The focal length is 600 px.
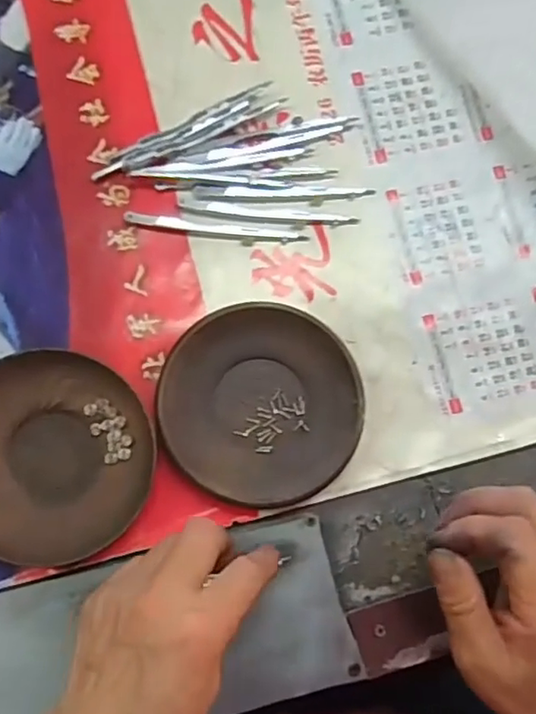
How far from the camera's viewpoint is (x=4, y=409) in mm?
335

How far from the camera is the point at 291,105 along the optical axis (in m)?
0.386

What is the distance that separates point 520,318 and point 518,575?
170mm

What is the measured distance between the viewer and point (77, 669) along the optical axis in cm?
25.9

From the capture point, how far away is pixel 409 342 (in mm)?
364

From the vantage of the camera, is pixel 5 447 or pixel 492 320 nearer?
pixel 5 447

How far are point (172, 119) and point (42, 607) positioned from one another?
0.982 ft

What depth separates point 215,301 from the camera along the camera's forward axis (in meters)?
0.365

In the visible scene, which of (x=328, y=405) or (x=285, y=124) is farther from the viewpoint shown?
(x=285, y=124)

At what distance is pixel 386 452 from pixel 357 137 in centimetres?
19.7

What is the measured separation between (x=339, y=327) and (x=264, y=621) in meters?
0.174

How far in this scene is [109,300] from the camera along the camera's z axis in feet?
1.174

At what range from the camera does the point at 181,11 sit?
0.397m

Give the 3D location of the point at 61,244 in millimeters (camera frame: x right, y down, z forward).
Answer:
(-124, -66, 364)

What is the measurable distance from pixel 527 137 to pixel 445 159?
0.185 feet

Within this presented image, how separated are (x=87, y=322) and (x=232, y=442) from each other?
11.0 cm

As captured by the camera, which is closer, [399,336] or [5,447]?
[5,447]

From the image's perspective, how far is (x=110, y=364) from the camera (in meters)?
0.348

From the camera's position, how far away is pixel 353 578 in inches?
13.25

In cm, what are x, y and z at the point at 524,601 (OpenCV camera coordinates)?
(11.3, 10.8, 25.7)

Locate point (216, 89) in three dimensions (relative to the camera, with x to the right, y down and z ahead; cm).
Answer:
(-3.2, -16.8, 39.1)
